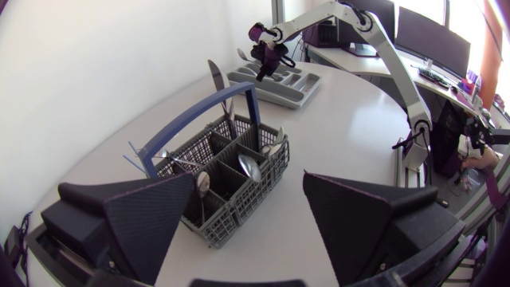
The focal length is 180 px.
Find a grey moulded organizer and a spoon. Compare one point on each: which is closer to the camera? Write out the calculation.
Grey moulded organizer: pixel (288, 92), depth ≈ 63.6 cm
Spoon: pixel (249, 163), depth ≈ 20.9 cm
Depths: 20.9 < 63.6
Closer: spoon
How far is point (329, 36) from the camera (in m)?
1.182
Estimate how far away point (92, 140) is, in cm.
50.8
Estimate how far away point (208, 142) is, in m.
0.369
